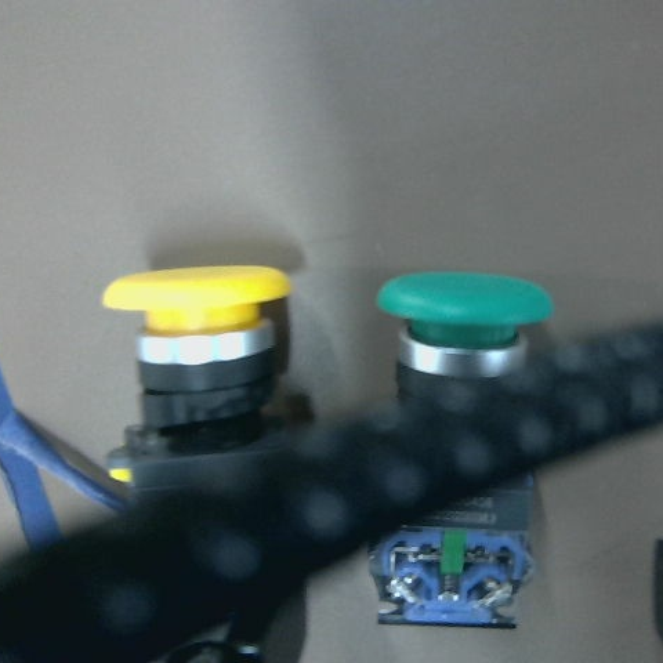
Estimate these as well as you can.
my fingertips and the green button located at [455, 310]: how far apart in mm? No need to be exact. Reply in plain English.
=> About 67 millimetres.
